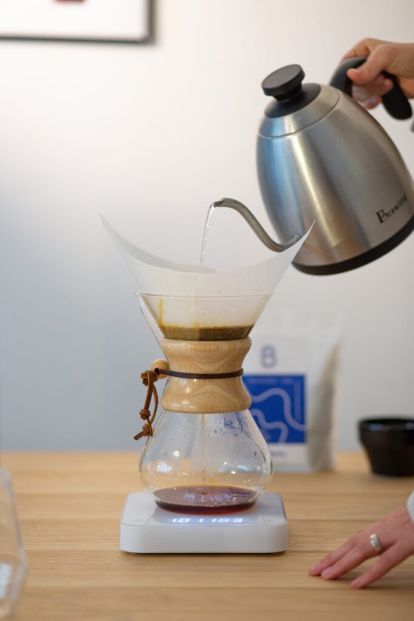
The glass carafe at (204, 408) lies at roughly 4ft from the camera.
Seen from the camera, the white scale platform lies at a depth of 4ft.
The blue coffee packaging has a depth from the camera of 5ft.
When the point at (67, 9) and the point at (354, 76) are compared by distance to the camera, the closer is the point at (354, 76).
